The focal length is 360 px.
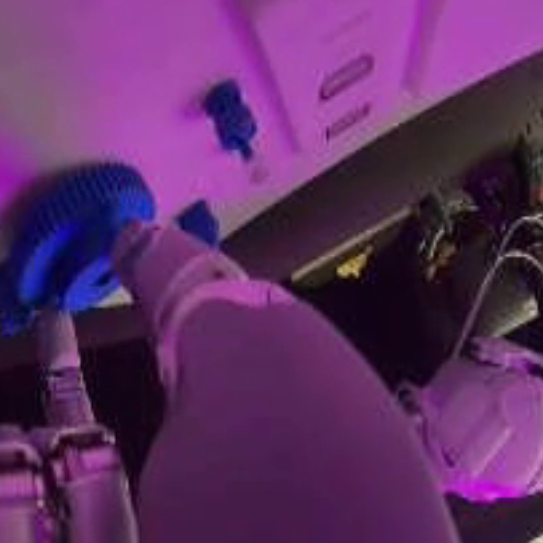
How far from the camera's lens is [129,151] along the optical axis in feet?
0.394

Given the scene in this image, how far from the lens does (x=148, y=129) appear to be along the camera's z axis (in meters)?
0.117

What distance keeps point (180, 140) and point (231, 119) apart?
24 mm

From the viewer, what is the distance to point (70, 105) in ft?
0.283

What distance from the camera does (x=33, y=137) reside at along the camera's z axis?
0.279 ft

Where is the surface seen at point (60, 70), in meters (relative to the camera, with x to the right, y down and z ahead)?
(-0.047, -0.042, 0.075)

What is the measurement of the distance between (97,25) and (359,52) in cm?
9.2

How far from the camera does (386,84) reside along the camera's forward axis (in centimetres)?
16.6

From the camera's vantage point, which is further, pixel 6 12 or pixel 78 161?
pixel 78 161

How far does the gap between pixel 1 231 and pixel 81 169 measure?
0.035m

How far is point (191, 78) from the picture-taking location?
0.109 meters

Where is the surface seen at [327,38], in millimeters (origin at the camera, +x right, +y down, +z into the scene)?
(21, -60, 114)

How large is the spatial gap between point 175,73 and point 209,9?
0.020 m

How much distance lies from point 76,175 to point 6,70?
4.9 centimetres

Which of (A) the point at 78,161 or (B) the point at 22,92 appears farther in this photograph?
(A) the point at 78,161

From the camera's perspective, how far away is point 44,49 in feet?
0.220

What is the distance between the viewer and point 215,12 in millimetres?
90

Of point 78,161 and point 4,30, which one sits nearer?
point 4,30

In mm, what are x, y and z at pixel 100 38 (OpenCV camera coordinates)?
(-36, -47, 76)

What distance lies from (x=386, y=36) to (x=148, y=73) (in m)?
0.087

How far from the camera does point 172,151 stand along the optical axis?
136 millimetres
